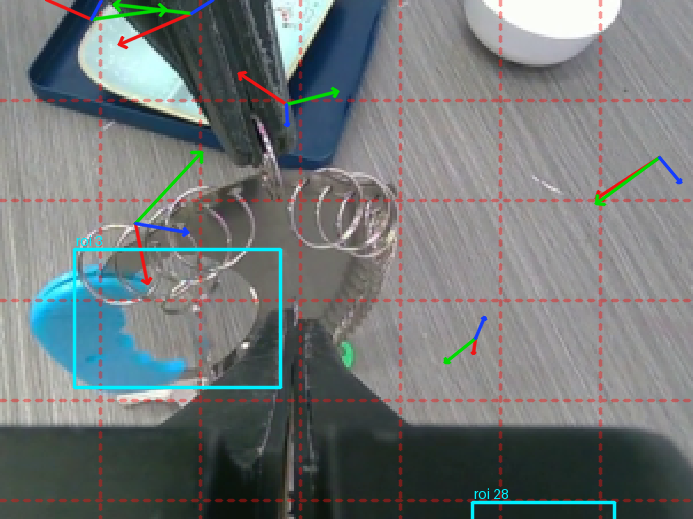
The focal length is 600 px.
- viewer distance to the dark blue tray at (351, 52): 44.2 cm
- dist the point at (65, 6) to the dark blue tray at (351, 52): 21.2 cm
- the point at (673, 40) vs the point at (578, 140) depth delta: 6.6 cm
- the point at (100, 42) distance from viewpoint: 38.3 cm
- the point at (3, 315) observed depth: 31.7 cm
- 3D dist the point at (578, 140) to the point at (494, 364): 18.8 cm
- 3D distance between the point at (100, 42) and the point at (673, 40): 44.7 cm
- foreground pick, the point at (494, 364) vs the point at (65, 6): the point at (494, 364)
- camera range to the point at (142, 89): 37.8 cm
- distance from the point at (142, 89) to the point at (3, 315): 16.3 cm
